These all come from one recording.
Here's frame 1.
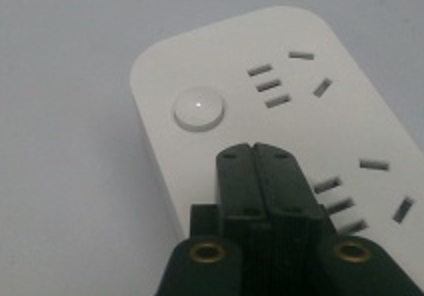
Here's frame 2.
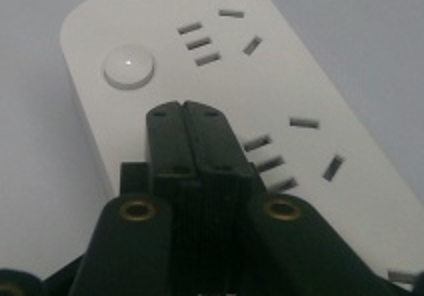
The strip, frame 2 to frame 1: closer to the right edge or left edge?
right edge

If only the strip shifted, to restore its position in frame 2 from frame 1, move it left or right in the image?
left

